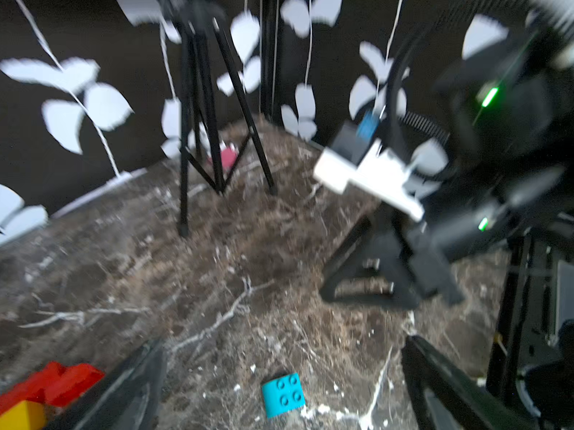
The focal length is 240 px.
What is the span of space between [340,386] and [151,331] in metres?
0.272

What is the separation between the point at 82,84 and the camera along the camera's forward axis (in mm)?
409

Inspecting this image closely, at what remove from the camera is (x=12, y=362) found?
0.305 metres

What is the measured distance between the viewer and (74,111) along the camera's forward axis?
1.378 ft

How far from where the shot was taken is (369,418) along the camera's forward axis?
0.314 metres

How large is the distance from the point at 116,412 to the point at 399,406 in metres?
0.368

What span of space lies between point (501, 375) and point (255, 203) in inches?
18.53

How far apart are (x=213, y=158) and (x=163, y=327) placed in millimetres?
276

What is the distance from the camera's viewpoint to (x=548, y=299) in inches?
17.42

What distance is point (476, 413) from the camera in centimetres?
6.4

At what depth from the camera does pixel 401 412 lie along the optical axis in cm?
32.2

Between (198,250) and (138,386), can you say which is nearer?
(138,386)

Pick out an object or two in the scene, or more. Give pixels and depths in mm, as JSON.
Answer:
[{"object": "teal brick", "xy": [283, 393], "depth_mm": 305}]

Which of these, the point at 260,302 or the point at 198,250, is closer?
the point at 260,302

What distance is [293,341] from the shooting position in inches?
14.18

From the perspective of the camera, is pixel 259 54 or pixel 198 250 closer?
pixel 198 250

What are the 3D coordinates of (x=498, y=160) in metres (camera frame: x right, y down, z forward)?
(0.143, -0.035, 0.169)

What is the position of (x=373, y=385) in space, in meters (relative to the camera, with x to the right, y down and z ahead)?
(0.116, 0.215, 0.337)
